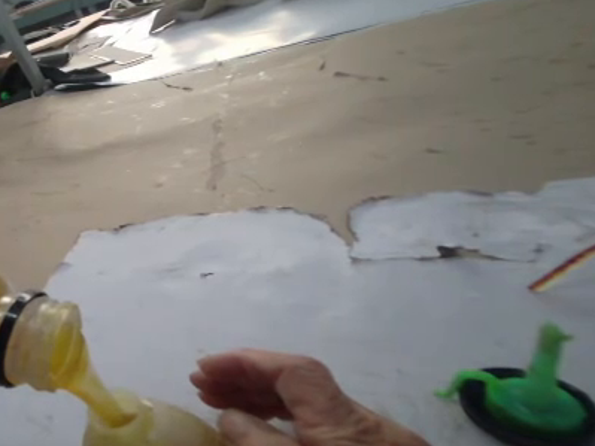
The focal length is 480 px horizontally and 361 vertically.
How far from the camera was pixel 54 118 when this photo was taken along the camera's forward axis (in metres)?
0.743

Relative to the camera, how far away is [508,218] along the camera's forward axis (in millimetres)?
405

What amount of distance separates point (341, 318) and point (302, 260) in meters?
0.064

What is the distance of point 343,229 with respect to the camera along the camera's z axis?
41.0 centimetres

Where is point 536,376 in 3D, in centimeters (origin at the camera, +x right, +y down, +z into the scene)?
(7.5, 7.3, 24.7)

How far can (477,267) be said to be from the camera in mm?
366

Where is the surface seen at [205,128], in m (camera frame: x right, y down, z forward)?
(-0.097, -0.154, 0.618)

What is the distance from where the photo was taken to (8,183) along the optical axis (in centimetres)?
56.6

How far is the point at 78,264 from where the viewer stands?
392mm

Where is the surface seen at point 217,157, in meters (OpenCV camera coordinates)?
(-0.074, -0.093, 0.551)

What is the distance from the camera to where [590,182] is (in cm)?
43.2

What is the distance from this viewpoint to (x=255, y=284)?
362 mm

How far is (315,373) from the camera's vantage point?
0.202m
